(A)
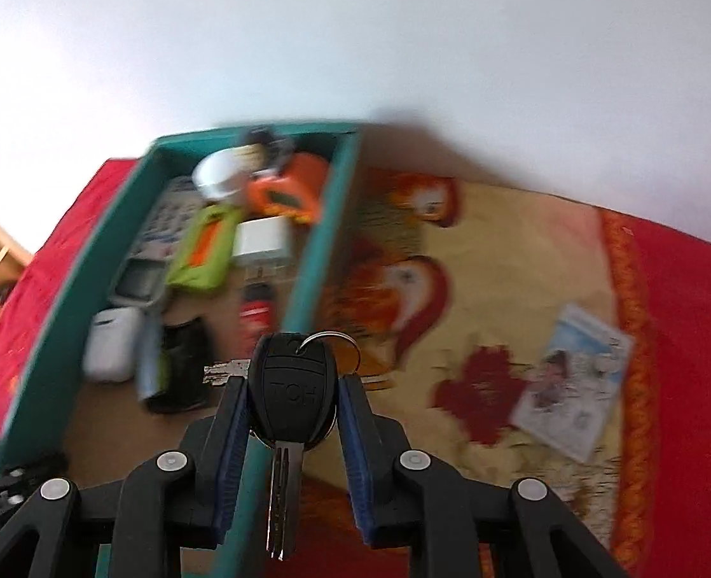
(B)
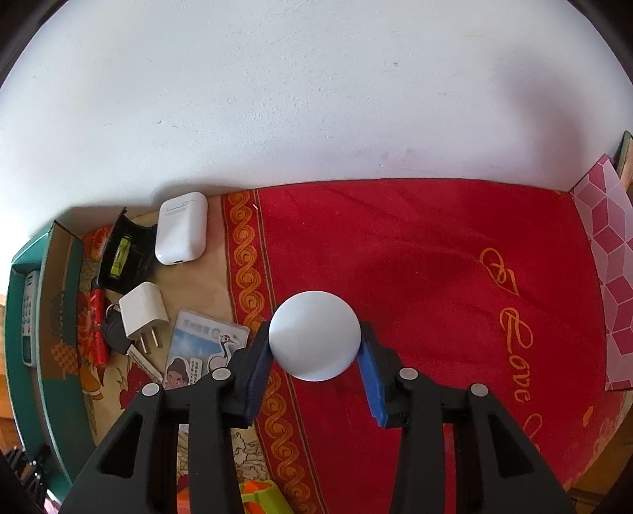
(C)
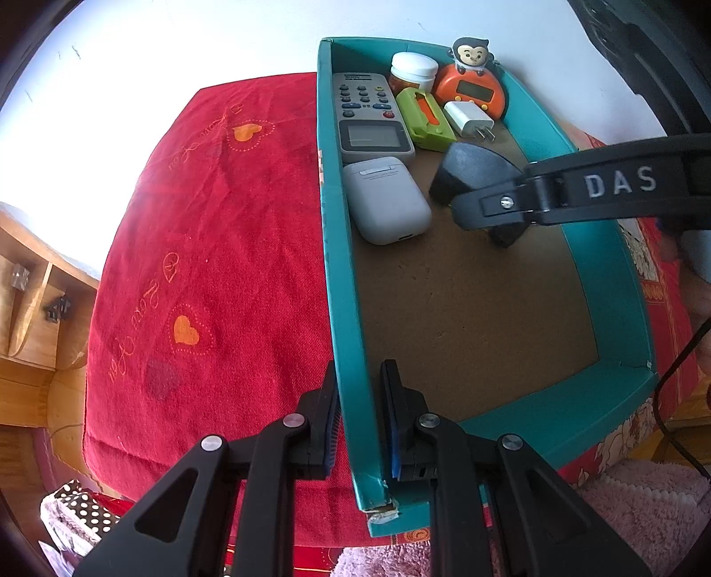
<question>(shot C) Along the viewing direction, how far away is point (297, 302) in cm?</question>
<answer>As far as I can tell, point (297, 302) is 14.5cm from the camera.</answer>
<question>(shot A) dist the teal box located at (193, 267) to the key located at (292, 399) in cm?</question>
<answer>In the real scene, the teal box located at (193, 267) and the key located at (292, 399) are separated by 17.8cm, point to point.</answer>
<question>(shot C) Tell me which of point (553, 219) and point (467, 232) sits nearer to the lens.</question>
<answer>Of point (553, 219) and point (467, 232), the lower depth value goes to point (553, 219).</answer>
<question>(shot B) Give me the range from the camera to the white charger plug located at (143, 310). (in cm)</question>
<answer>The range from the camera to the white charger plug located at (143, 310) is 13.6cm.</answer>
